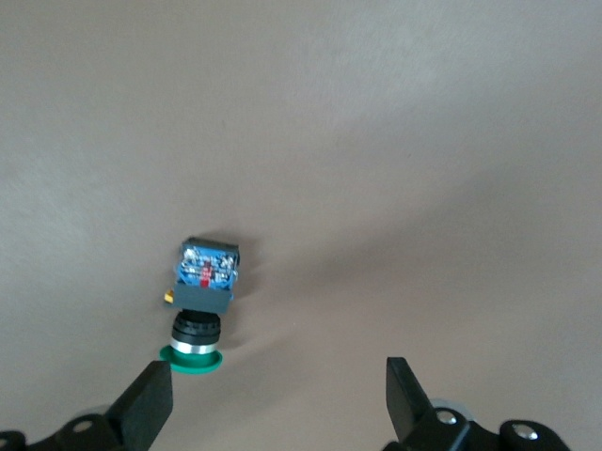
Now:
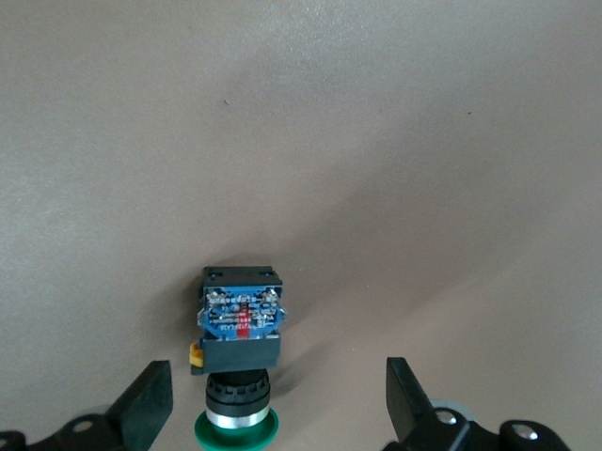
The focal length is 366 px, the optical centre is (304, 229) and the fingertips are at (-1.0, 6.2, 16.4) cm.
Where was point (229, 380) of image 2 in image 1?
[190, 317]
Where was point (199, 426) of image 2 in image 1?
[164, 350]
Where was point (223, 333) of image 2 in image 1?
[190, 280]
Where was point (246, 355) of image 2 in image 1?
[204, 300]
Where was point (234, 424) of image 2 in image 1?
[188, 350]
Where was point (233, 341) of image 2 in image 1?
[196, 288]
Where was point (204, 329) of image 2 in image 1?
[177, 275]
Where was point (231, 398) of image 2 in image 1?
[188, 330]
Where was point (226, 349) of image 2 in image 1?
[190, 293]
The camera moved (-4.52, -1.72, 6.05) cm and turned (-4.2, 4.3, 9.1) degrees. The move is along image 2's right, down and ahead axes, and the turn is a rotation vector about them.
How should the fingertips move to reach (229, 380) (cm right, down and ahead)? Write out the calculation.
Same point in image 1: (190, 317)
Lens distortion: small
With the camera's turn undone = (190, 317) rotated by (4.2, -4.3, -9.1) degrees = (175, 310)
Disparity in y = 310 - 380 = -70 px
Pixels from centre = 310 - 229 = 81 px
Depth = (focal length * move down - pixels from centre * move ahead) / disparity = (366 * (-1.72) - 81 * 6.05) / (-70) = (-629.52 - 490.05) / (-70) = -1119.57 / (-70) = 16.0 cm
Right of the camera = (x - centre x) * depth / focal length = (229 - 304) * 16.0 / 366 = -3.3 cm
Down from the camera = (y - centre y) * depth / focal length = (380 - 229) * 16.0 / 366 = 6.6 cm
From the fingertips = (right, down, depth) - fingertips = (-3.3, 6.6, 16.0) - (-1.0, 6.2, 16.4) = (-2.3, 0.4, -0.4) cm
Would the fingertips close on that exact spot? maybe
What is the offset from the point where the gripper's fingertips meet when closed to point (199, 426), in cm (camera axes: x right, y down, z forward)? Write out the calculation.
Same point in image 1: (164, 350)
Lens distortion: small
With the camera's turn undone = (164, 350) rotated by (4.2, -4.3, -9.1) degrees = (155, 347)
Disparity in y = 347 - 426 = -79 px
Pixels from centre = 347 - 229 = 118 px
Depth = (focal length * move down - pixels from centre * move ahead) / disparity = (366 * (-1.72) - 118 * 6.05) / (-79) = (-629.52 - 713.9) / (-79) = -1343.42 / (-79) = 17.0 cm
Right of the camera = (x - centre x) * depth / focal length = (199 - 304) * 17.0 / 366 = -4.9 cm
Down from the camera = (y - centre y) * depth / focal length = (426 - 229) * 17.0 / 366 = 9.2 cm
From the fingertips = (right, down, depth) - fingertips = (-4.9, 9.2, 17.0) - (-1.0, 6.2, 16.4) = (-3.9, 3.0, 0.6) cm
Would the fingertips close on that exact spot? no
